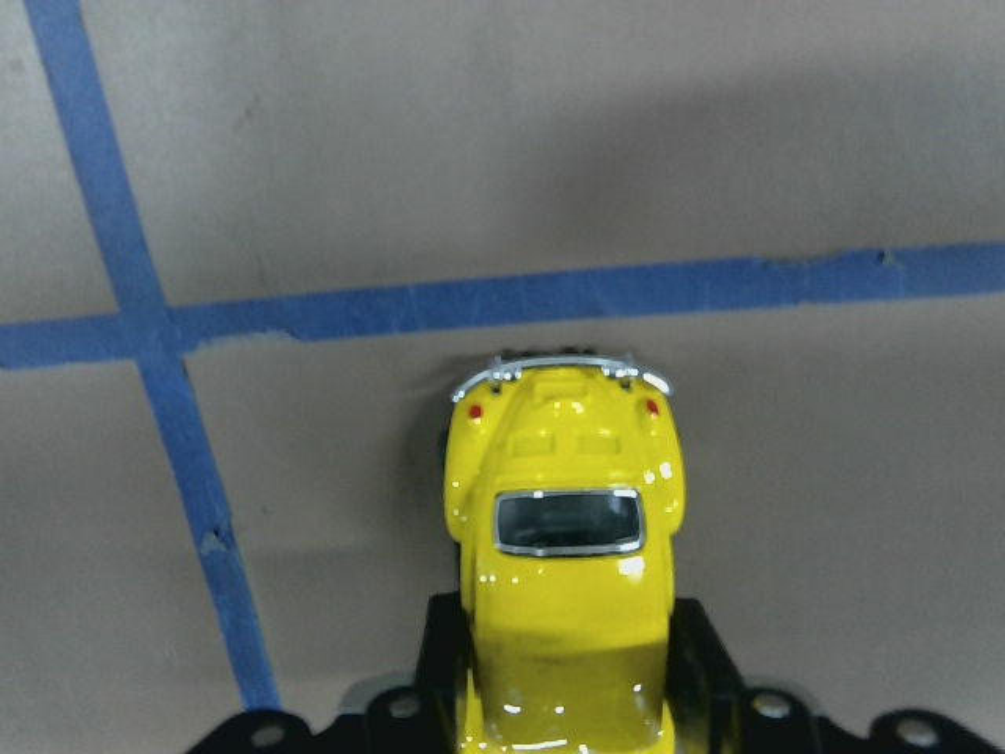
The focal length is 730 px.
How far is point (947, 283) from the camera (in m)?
0.138
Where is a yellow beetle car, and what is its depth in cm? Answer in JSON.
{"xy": [562, 478], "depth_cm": 13.2}
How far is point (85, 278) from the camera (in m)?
0.148
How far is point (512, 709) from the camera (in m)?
0.112
